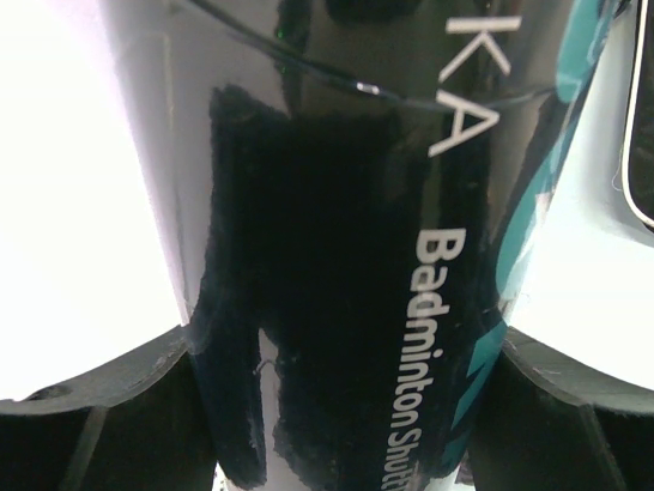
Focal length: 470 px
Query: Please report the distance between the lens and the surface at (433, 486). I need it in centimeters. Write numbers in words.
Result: ten centimetres
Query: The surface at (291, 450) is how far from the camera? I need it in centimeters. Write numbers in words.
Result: nine centimetres
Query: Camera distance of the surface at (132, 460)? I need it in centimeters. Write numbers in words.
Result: seven centimetres
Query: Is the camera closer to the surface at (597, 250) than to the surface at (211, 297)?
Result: nope
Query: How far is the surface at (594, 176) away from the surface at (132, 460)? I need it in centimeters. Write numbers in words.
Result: thirty-one centimetres
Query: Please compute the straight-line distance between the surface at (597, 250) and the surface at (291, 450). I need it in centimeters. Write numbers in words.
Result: twenty-seven centimetres
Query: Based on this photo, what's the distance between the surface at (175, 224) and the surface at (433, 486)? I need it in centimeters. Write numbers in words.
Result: eight centimetres
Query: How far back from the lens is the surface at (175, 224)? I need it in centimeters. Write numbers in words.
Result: seven centimetres
